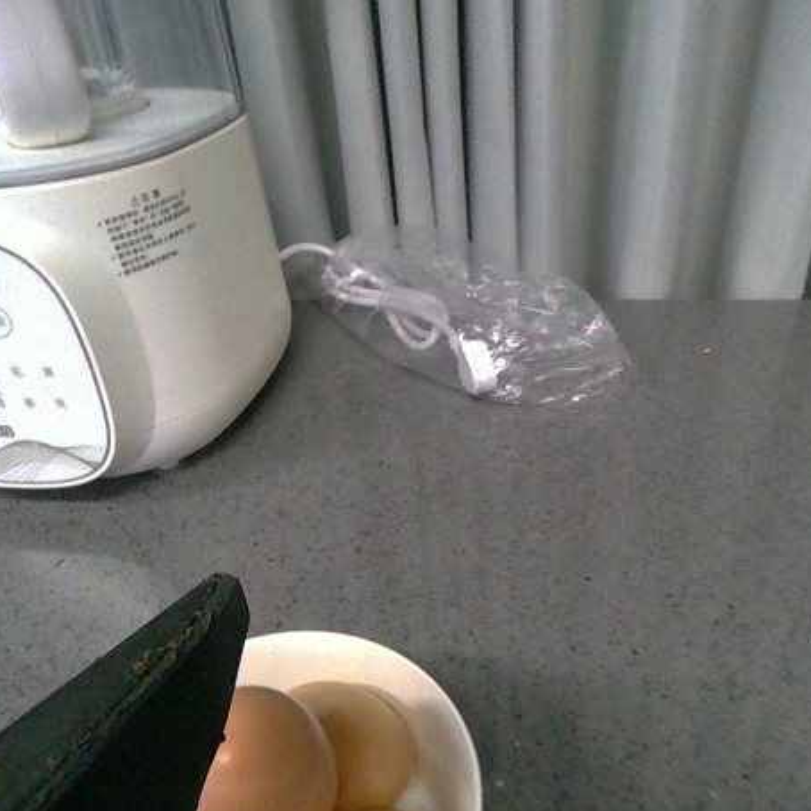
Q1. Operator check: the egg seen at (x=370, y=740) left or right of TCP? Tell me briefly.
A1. Left, no doubt.

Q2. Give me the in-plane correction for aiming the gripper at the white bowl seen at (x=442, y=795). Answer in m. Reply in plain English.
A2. 0.015 m to the left and 0.128 m down, then it's aligned.

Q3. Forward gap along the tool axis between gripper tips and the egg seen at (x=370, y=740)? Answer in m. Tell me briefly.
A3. The egg seen at (x=370, y=740): 0.062 m.

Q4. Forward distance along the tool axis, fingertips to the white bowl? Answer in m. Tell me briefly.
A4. Roughly 0.053 m.

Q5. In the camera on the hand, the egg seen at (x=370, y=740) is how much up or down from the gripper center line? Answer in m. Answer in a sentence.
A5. That's 0.115 m down, gripper frame.

